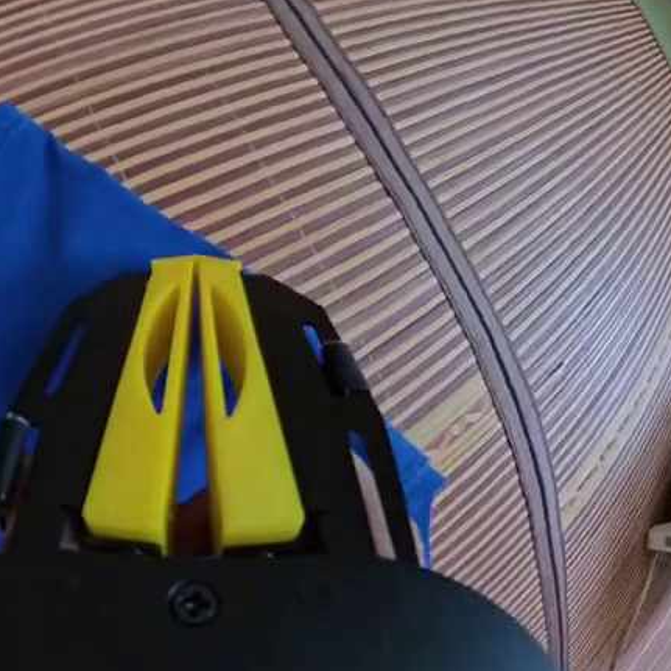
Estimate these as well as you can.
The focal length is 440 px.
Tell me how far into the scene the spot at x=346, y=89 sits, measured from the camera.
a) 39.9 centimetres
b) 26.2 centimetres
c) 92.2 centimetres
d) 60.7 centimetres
a) 39.9 centimetres
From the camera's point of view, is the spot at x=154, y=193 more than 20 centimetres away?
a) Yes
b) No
a) Yes
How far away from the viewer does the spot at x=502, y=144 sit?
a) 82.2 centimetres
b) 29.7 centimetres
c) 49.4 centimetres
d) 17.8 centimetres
c) 49.4 centimetres
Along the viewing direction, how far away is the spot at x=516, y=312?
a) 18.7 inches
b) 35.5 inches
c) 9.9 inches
a) 18.7 inches
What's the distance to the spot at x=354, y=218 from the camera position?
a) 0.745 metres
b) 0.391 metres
b) 0.391 metres
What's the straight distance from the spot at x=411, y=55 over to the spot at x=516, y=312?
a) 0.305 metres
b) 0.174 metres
a) 0.305 metres
